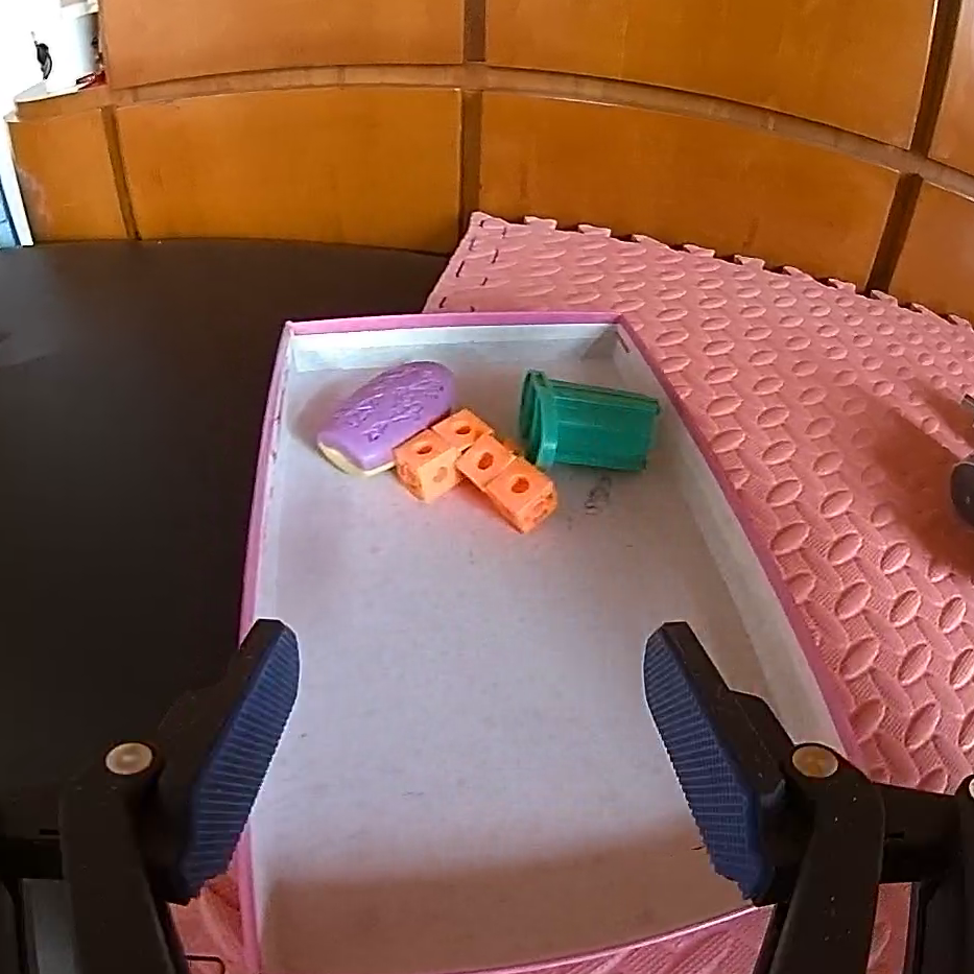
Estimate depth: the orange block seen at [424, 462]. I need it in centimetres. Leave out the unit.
26.1
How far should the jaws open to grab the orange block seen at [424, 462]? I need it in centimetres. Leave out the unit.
2.7
